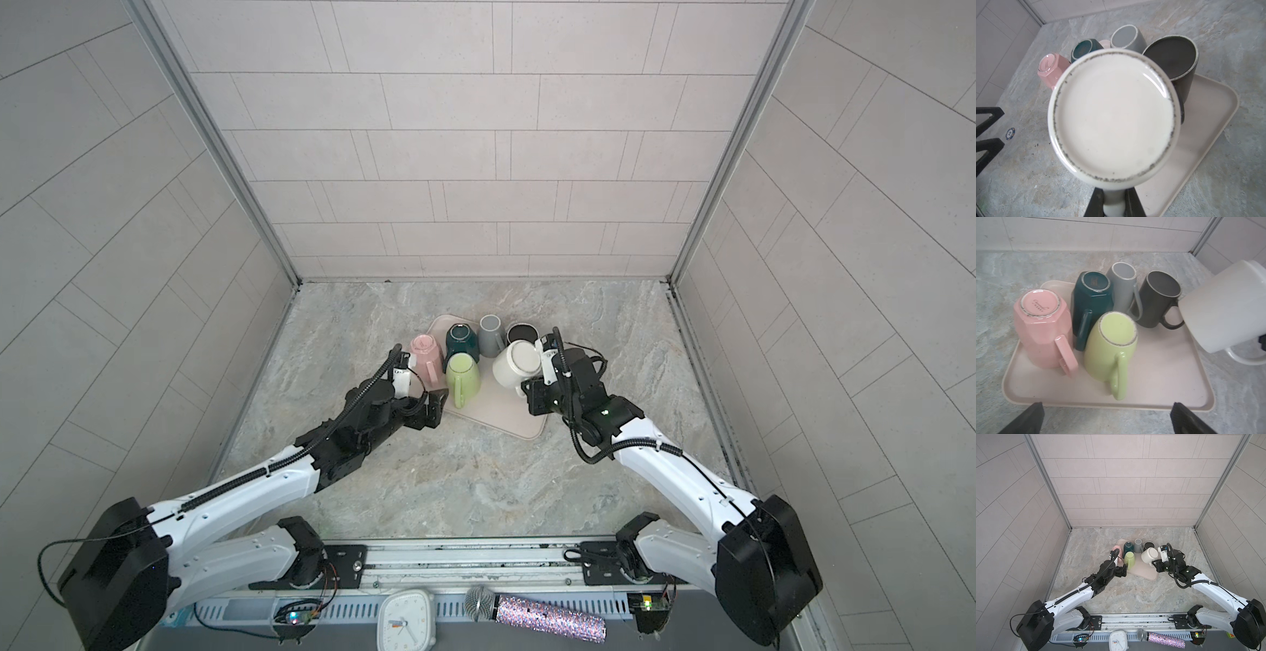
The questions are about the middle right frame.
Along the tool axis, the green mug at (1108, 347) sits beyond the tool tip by 8.9 centimeters.
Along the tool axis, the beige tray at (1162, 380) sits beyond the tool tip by 14.1 centimeters.
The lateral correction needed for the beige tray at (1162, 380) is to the right.
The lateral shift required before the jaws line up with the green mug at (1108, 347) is 0.4 centimeters to the right.
